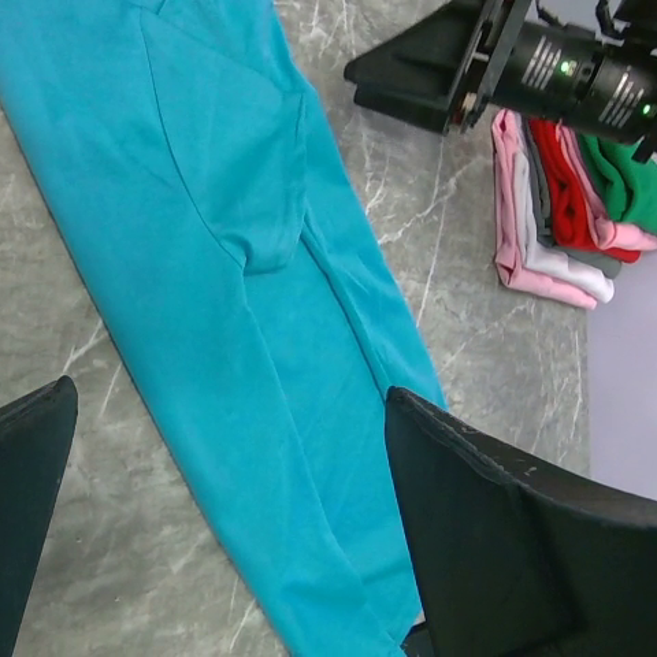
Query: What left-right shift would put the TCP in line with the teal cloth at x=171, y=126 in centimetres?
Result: In the left-right direction, the teal cloth at x=171, y=126 is displaced from the claw by 4.6 centimeters left.
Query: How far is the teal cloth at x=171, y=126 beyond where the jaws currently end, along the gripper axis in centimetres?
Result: The approach depth from the fingertips to the teal cloth at x=171, y=126 is about 23.2 centimeters.
